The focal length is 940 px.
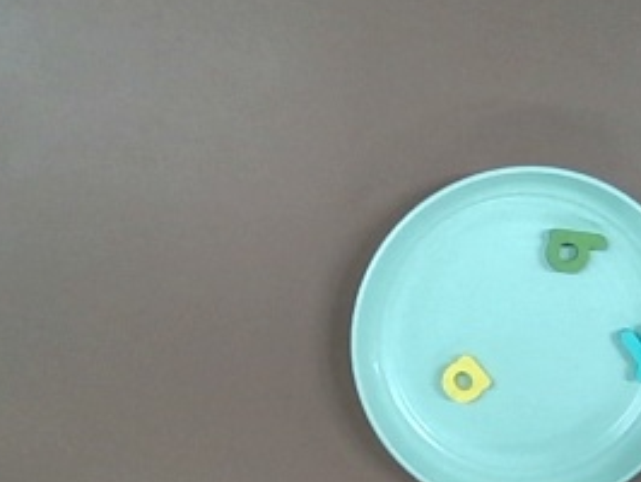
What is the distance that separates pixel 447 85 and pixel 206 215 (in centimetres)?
15.7

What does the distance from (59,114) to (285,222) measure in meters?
0.14

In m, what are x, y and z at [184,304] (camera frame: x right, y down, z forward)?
(-0.080, 0.039, 0.559)

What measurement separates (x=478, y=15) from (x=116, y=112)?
0.21m

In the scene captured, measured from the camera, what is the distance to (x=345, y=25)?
545 mm

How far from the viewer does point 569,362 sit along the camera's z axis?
53.3cm

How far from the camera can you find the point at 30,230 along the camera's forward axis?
22.27 inches

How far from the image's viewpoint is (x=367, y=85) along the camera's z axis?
0.55 metres

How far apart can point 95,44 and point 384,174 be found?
0.591ft

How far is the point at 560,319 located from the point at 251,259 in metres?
0.18

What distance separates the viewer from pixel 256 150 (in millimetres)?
552

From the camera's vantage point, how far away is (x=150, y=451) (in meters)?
0.56

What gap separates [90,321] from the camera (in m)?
0.56

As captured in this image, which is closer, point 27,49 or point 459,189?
point 459,189

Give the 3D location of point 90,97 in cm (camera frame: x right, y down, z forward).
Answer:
(-13.1, -8.0, 55.9)

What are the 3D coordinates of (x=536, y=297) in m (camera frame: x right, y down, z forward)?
(0.125, 0.033, 0.534)

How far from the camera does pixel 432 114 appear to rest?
0.54m

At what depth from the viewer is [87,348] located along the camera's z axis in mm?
565

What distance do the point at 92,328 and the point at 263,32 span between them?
199 mm
